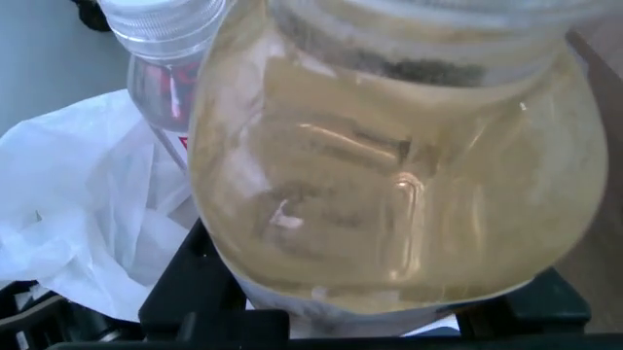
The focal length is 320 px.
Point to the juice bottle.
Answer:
[389, 165]

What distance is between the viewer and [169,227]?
0.839ft

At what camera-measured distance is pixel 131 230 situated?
0.251 metres

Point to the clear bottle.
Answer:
(156,68)
